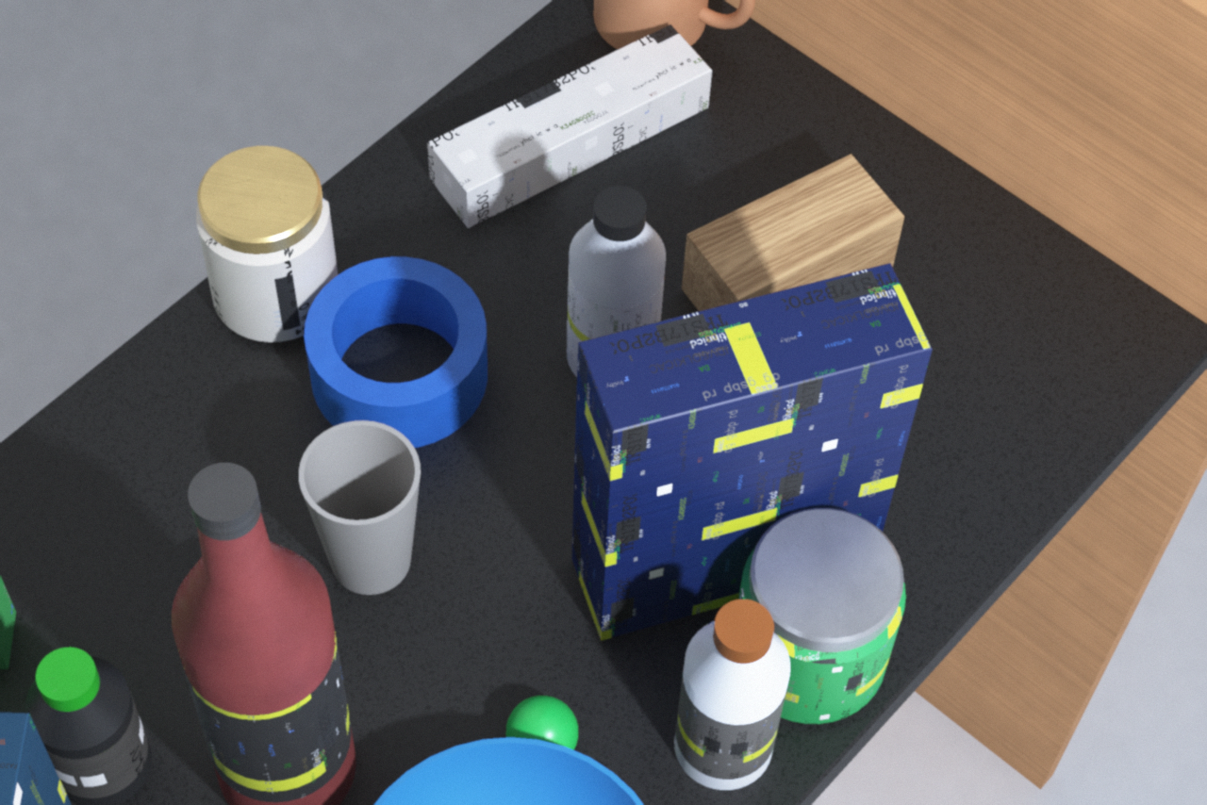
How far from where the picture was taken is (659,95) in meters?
1.439

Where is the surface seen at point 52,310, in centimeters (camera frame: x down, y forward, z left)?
(-9.9, 237.2, 59.1)

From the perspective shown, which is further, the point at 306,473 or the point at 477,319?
the point at 477,319

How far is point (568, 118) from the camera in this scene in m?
1.426

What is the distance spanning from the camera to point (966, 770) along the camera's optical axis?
2.115 metres

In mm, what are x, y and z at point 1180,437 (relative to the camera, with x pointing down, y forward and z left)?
(25, 1595, -416)

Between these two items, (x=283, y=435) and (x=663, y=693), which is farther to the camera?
(x=283, y=435)

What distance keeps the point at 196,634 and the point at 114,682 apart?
13.4 centimetres

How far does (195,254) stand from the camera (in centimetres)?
241.7

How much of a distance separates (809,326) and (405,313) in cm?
34.6

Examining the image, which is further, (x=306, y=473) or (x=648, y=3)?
(x=648, y=3)

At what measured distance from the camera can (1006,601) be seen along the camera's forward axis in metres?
1.921

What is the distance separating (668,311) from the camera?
1394 millimetres

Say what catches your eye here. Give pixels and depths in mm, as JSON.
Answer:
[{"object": "box", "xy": [735, 437], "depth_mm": 1121}]

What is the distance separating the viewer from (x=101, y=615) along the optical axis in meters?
1.270

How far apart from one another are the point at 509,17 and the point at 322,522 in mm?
1502

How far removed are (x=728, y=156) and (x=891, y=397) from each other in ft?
1.209

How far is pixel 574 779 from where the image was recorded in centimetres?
117.7
